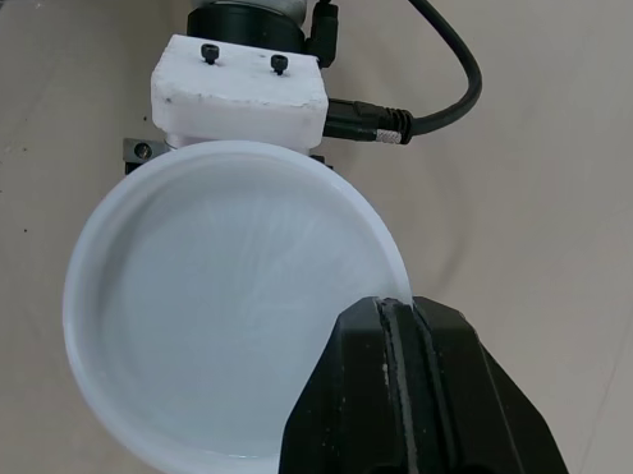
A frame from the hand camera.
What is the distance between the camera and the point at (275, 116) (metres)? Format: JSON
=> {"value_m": 0.138}
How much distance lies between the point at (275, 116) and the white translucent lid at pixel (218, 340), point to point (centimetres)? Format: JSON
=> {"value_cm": 6.4}
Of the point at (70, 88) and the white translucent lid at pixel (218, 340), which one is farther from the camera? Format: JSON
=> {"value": "point at (70, 88)"}
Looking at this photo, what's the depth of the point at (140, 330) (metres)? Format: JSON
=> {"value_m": 0.104}
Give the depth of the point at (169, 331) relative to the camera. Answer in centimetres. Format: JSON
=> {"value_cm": 10.4}
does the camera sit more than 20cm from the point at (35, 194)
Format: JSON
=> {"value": true}
